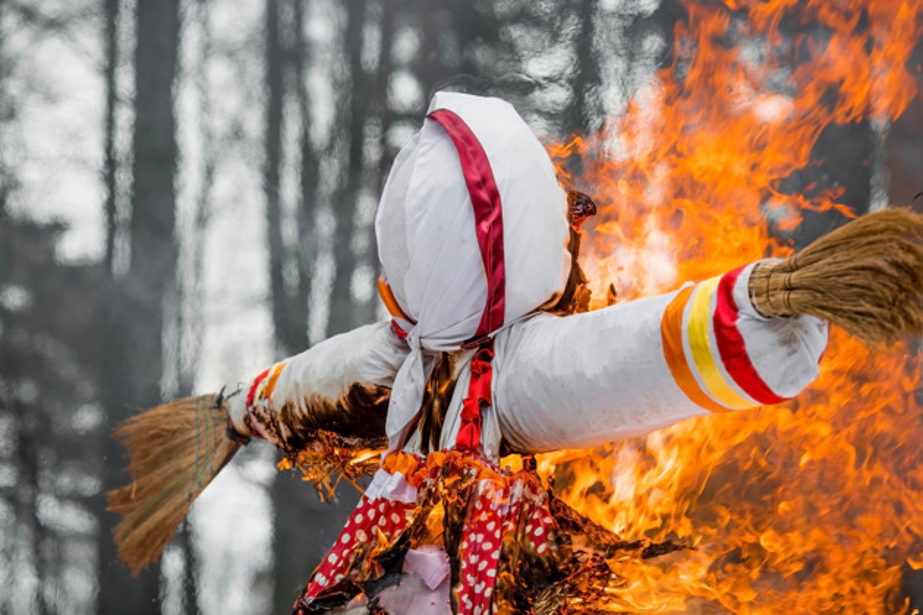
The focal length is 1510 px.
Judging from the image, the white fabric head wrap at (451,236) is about 1.8 ft long.
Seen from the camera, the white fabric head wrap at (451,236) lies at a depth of 7.4 ft.
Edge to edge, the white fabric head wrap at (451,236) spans 1.0 ft.
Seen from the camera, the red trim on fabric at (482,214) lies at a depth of 7.3 ft.
